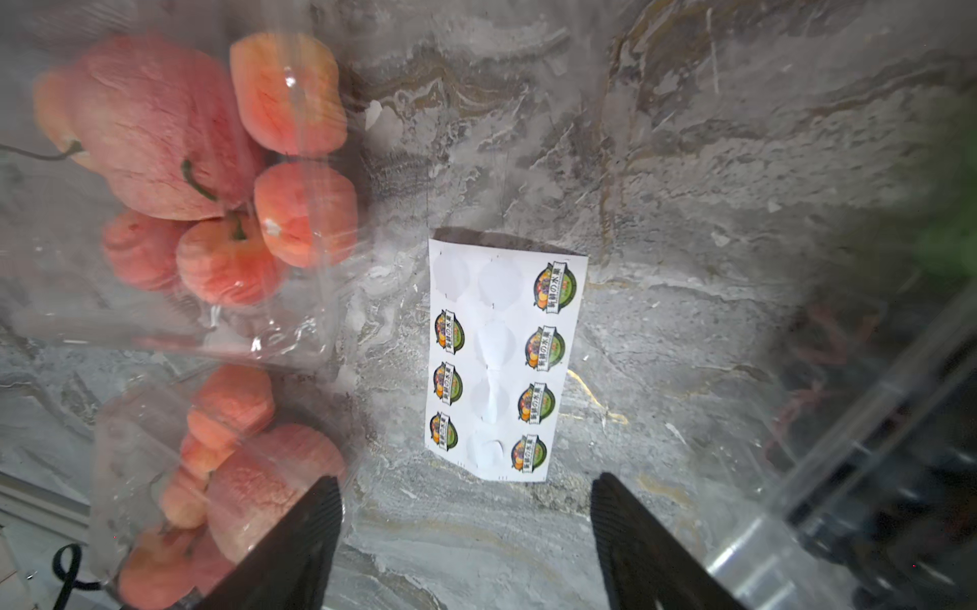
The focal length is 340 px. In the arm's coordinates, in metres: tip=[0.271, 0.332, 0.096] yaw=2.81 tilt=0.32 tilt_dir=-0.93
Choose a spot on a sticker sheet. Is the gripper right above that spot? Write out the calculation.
Sticker sheet: pixel (502, 360)
Going straight down, the gripper lands at: (515, 358)
Gap right in the picture ≈ -0.007 m
Gap up in the picture ≈ -0.001 m
Picture right, in the arm's axes = (cos(yaw), sin(yaw)) = (cos(2.81), sin(2.81)) = (-0.946, 0.326)
Picture up, in the arm's axes = (-sin(yaw), cos(yaw)) = (-0.326, -0.946)
Move = gap right · picture right + gap up · picture up = -0.007 · (-0.946, 0.326) + (-0.001) · (-0.326, -0.946) = (0.007, -0.001) m
New position = tip + move = (0.271, 0.332) + (0.007, -0.001) = (0.278, 0.331) m
Length of the move = √(0.007² + (-0.001)²) = 0.007 m
Lined up (within 0.02 m)? 0.007 < 0.02, so yes
